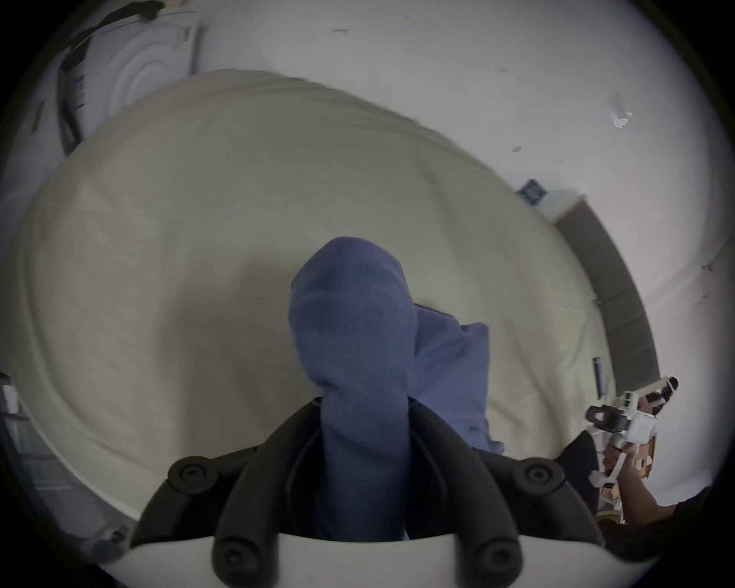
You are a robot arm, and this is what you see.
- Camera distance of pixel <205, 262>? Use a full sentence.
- Pixel <205, 262> has a depth from the camera of 6.2 inches.
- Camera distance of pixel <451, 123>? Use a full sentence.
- Pixel <451, 123> has a depth from the camera of 29.4 inches.
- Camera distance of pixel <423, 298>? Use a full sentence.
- Pixel <423, 298> has a depth from the camera of 9.4 inches.
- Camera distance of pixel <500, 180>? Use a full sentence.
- Pixel <500, 180> has a depth from the camera of 30.2 inches.
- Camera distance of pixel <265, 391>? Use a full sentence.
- Pixel <265, 391> has a depth from the camera of 5.5 inches.
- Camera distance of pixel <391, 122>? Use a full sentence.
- Pixel <391, 122> has a depth from the camera of 20.8 inches.
